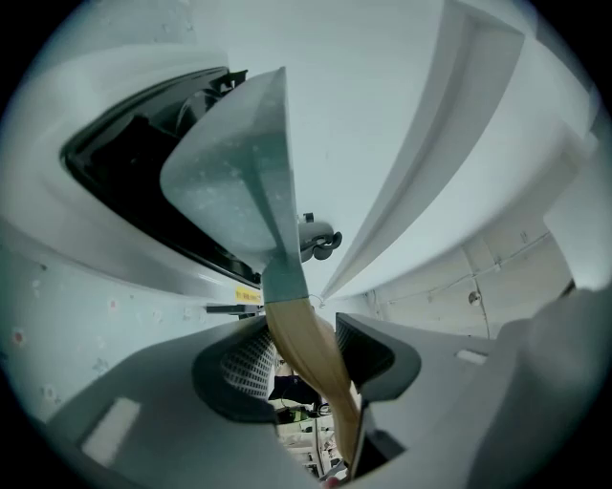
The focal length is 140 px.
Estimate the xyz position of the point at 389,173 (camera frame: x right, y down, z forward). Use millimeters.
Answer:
(370, -315, 535)

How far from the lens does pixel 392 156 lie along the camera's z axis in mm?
457

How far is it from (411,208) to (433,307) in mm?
2731

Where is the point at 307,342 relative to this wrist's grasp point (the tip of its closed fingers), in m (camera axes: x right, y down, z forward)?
(-0.006, 0.000, -0.039)

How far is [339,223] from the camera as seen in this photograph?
843 millimetres

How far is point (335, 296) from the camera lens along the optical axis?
3483mm

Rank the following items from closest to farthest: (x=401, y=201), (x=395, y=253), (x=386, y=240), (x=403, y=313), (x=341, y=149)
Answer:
(x=341, y=149) < (x=401, y=201) < (x=386, y=240) < (x=395, y=253) < (x=403, y=313)

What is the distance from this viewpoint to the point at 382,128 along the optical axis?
14.12 inches

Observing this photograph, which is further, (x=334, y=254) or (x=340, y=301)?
(x=340, y=301)

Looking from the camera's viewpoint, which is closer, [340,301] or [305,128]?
[305,128]

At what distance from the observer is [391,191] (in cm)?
64.3

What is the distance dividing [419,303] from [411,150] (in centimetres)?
325.4

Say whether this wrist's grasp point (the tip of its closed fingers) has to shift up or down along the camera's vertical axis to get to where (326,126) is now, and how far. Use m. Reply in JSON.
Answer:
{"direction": "up", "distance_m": 0.406}

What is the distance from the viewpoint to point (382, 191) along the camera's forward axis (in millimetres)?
639

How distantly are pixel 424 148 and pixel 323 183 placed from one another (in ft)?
1.478

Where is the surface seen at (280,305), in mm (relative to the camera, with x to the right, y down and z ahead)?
(-14, 35, 81)

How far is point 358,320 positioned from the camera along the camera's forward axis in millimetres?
79

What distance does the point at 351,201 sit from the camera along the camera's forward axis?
678 mm

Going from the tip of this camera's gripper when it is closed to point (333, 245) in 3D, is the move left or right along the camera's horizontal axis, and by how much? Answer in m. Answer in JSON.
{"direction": "right", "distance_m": 0.149}

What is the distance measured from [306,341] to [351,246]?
1.219m

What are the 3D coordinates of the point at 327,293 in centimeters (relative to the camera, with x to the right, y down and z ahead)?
(58.1, 121.9, 350.5)

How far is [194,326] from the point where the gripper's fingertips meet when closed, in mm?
152

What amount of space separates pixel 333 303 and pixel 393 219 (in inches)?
170.58

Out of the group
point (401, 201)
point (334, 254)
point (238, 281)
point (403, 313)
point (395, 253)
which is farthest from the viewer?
point (403, 313)

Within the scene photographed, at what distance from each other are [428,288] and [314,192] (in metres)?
3.002

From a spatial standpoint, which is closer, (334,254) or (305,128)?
(305,128)

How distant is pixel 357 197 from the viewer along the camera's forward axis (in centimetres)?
65.6
